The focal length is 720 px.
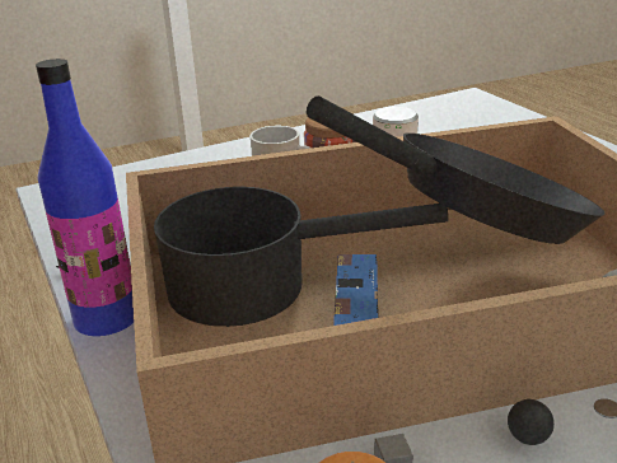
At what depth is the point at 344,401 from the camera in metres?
0.64

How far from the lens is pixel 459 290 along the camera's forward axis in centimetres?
85.7

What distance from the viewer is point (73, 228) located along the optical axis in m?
0.74

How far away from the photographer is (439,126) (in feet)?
4.38

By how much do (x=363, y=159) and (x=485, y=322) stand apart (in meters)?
0.39

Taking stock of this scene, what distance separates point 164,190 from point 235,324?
216 mm

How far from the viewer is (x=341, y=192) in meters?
0.98

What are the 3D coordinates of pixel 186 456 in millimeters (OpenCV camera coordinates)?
(-106, 194, 621)

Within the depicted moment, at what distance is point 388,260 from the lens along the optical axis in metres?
0.92

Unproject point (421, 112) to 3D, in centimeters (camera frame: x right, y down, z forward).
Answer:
(22.0, -23.1, 140.3)

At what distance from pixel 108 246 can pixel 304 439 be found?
0.30 m

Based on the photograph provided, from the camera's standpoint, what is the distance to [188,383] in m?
0.58

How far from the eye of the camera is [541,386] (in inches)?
27.07

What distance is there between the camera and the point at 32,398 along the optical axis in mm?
1995

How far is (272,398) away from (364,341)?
93mm

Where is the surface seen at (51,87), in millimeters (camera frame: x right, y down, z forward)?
(-248, -139, 694)
